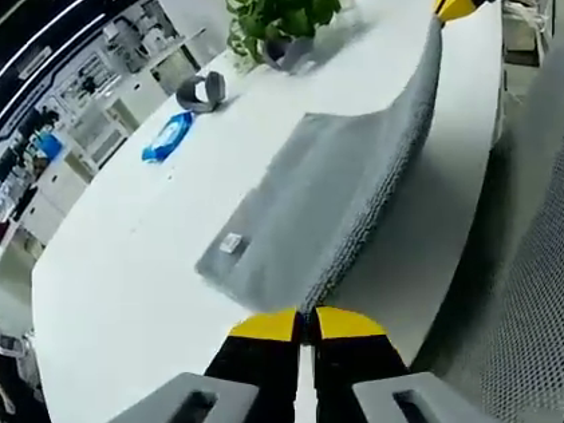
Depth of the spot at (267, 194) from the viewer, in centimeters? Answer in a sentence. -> Relative to the camera, the spot at (267, 194) sits at a depth of 43.1 centimeters.
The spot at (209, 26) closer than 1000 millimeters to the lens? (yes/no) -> no
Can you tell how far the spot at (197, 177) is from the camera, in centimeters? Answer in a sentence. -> From the lens, the spot at (197, 177) is about 56.6 centimeters away.
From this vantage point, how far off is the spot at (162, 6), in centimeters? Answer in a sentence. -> The depth of the spot at (162, 6) is 292.4 centimeters.
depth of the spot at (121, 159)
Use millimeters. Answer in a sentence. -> Seen from the camera, the spot at (121, 159) lies at a depth of 916 millimeters.
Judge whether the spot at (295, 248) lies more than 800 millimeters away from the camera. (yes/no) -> no
